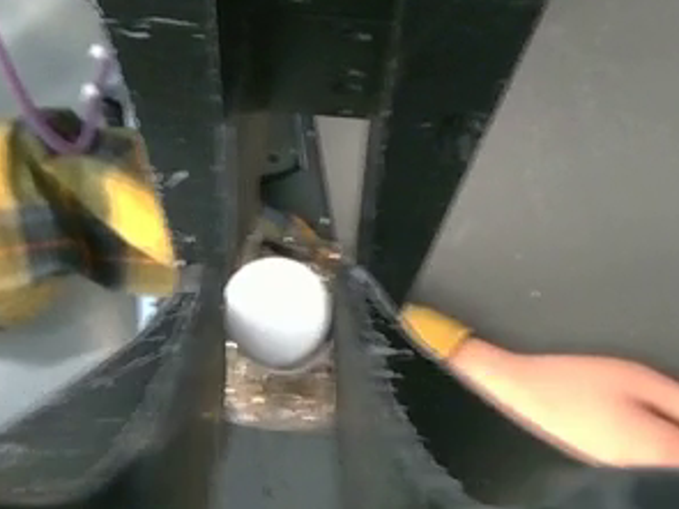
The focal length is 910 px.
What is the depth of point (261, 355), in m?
0.13
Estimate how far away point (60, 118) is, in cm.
56.8
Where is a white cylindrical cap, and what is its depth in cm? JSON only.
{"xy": [279, 298], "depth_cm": 13.0}
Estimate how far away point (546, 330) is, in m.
0.46
